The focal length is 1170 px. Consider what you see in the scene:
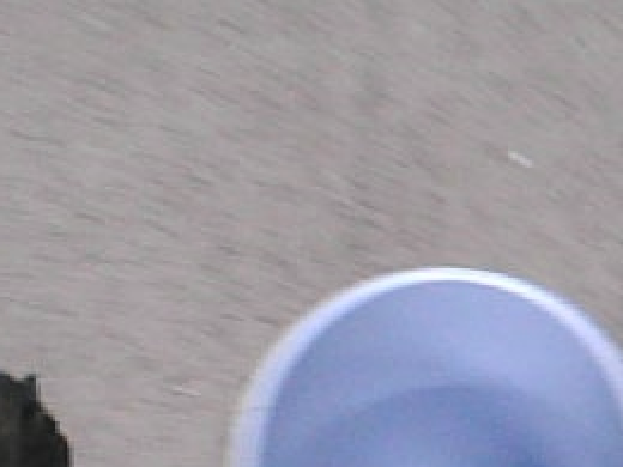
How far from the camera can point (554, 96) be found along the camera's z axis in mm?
391

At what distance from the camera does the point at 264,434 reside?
0.763 ft

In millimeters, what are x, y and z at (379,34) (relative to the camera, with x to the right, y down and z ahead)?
(24, -70, 410)

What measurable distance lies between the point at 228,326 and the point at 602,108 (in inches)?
5.68

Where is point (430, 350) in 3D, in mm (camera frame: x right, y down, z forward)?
(26, 26, 258)

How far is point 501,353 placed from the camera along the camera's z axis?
0.25 m

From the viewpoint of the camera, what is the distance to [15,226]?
0.38 meters

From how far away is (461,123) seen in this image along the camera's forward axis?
0.39 m

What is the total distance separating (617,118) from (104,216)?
6.72 inches

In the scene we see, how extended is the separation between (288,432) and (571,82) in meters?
0.20

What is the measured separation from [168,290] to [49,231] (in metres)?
0.04

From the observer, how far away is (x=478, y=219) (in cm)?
36.9

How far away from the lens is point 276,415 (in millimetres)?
238

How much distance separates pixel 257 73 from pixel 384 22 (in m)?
0.05

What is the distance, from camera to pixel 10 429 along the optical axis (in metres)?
0.10

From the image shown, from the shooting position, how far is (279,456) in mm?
249

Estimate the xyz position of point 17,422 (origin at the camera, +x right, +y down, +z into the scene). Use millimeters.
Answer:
(-24, 16, 100)
